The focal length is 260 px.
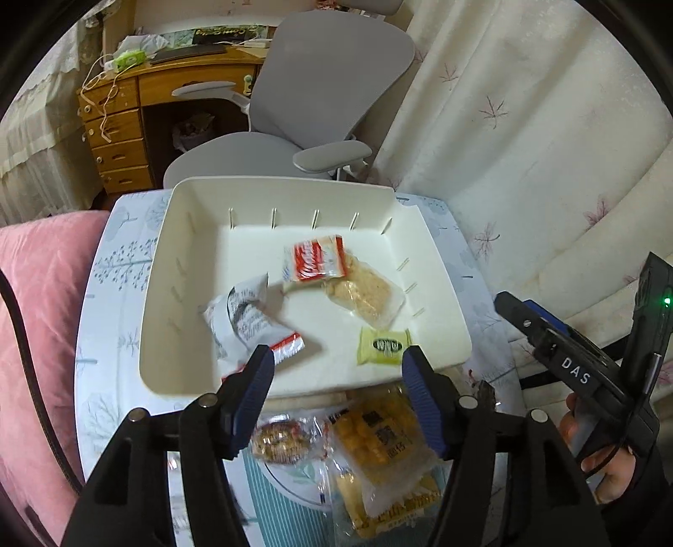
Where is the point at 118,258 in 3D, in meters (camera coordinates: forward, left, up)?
(0.265, 0.299, 0.037)

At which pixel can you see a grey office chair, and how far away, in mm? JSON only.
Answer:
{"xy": [320, 101], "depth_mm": 577}

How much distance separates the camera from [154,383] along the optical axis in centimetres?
15.7

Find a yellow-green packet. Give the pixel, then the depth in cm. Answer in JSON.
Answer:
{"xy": [384, 346], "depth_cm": 28.8}

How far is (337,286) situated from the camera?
303 mm

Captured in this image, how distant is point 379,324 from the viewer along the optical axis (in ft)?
1.033

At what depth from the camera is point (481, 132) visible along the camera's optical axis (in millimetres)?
338

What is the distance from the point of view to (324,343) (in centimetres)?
28.9

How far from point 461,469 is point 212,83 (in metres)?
0.941

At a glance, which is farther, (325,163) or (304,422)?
(325,163)

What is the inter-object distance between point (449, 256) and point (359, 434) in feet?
1.111

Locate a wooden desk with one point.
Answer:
(122, 138)

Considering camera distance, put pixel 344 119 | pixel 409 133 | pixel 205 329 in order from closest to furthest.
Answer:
pixel 205 329
pixel 409 133
pixel 344 119

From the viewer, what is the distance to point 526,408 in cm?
31.3

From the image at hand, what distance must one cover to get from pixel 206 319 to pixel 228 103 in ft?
4.594

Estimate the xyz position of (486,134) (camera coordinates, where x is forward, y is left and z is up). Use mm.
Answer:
(336, -263, 261)

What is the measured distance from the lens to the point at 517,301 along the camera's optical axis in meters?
0.153

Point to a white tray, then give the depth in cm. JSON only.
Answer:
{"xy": [285, 182], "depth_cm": 29.0}

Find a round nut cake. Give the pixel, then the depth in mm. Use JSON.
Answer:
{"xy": [280, 441], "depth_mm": 200}

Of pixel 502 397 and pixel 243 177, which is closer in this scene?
pixel 243 177

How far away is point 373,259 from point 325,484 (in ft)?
0.980

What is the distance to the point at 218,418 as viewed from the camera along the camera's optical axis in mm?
68

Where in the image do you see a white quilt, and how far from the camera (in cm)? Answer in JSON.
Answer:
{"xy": [525, 168], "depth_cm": 31.2}
